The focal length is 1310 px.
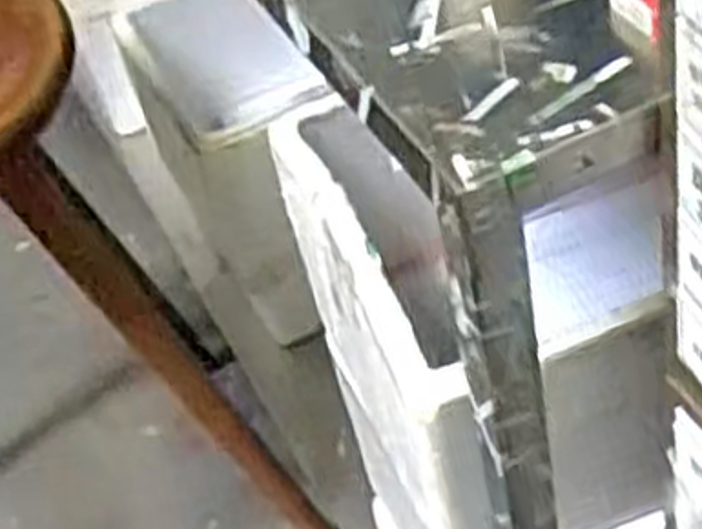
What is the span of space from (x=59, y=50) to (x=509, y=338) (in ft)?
2.265

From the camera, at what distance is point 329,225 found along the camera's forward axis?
93.1cm

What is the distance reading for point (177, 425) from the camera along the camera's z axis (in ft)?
5.816

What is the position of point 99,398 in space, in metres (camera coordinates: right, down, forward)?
(-0.327, 0.177, 1.787)

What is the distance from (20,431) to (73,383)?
3.89 inches

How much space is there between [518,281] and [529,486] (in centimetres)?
14.6

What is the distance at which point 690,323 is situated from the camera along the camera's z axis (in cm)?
64.4

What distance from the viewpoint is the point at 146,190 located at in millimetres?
2022

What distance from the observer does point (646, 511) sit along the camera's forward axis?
92.2 cm

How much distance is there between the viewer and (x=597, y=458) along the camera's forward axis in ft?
2.868

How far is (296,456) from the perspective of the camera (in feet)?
5.520

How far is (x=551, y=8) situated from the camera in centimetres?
66.6

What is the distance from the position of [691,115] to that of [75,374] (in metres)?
1.342

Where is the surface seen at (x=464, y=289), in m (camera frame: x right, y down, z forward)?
(0.054, 0.012, 0.628)

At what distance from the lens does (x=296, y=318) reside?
1.608 meters

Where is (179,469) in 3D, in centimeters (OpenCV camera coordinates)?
(-22.3, 27.1, 177.2)
